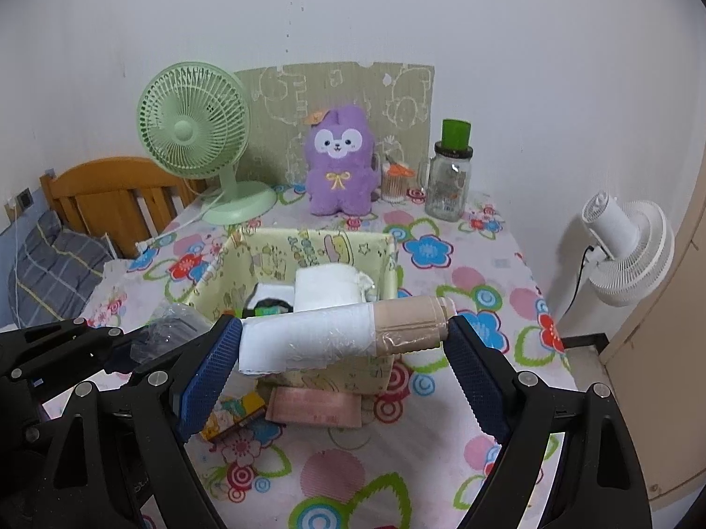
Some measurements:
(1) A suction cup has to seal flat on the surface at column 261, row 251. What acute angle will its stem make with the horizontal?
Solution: approx. 5°
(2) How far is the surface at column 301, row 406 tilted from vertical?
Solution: approx. 88°
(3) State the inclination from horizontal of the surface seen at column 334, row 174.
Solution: approx. 62°
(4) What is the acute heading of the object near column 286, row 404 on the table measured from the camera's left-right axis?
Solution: approx. 1°
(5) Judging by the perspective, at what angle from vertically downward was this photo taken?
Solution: approx. 49°
